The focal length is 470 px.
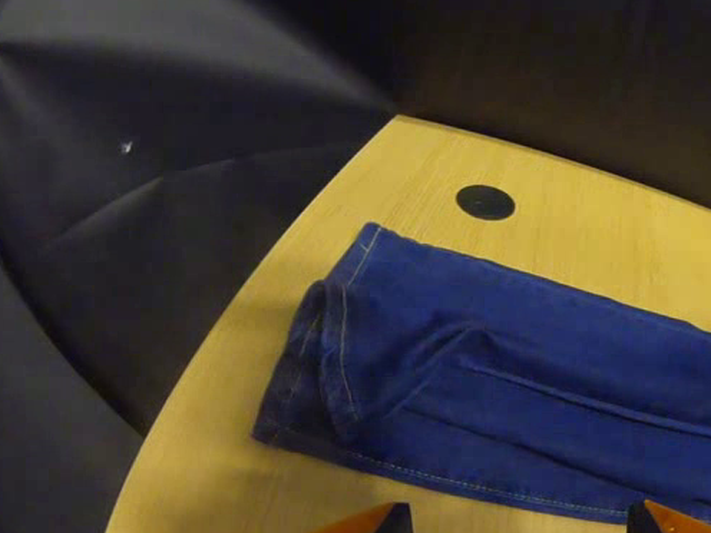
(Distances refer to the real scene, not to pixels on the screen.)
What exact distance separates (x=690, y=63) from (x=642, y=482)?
376 mm

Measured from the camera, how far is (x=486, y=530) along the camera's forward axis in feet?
0.681

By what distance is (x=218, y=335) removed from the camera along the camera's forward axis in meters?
0.314

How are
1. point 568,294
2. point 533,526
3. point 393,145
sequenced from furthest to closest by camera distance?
1. point 393,145
2. point 568,294
3. point 533,526

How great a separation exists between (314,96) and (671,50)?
34.8 centimetres

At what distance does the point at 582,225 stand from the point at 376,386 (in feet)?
0.824

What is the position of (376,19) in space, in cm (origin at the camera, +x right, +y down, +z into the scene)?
(-0.4, -26.1, 37.9)

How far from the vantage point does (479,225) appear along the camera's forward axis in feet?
1.239

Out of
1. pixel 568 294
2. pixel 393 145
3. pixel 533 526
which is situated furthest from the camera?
pixel 393 145

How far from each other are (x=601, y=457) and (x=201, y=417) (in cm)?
25.2

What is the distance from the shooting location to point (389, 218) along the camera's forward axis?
0.388m

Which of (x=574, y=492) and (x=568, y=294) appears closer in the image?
(x=574, y=492)

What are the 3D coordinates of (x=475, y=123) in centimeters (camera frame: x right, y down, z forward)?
(11.6, -17.3, 45.4)

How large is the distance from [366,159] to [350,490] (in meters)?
0.336

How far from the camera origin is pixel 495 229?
1.223 feet

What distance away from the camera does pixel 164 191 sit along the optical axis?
0.496 m

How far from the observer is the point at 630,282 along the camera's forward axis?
328 mm

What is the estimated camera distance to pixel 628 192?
0.404 metres

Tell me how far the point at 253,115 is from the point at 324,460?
38.5cm

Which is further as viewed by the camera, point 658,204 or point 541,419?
point 658,204

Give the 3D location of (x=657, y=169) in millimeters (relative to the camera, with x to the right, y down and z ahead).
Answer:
(299, -123, 388)

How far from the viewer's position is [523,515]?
211 millimetres
